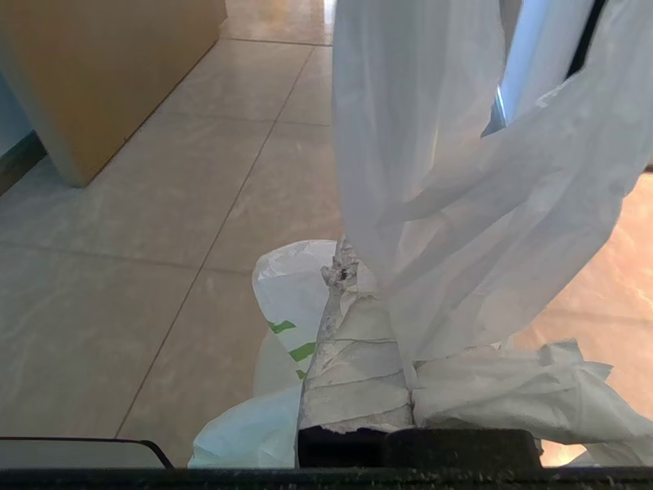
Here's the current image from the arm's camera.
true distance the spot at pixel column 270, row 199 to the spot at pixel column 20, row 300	57 centimetres
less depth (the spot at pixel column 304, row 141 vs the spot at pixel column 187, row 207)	the spot at pixel column 187, row 207
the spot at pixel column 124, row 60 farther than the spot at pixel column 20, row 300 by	34 centimetres
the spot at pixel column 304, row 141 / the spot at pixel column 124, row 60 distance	55 centimetres
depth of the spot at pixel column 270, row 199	114 centimetres
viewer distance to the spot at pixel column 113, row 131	126 centimetres
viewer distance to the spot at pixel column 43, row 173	124 centimetres
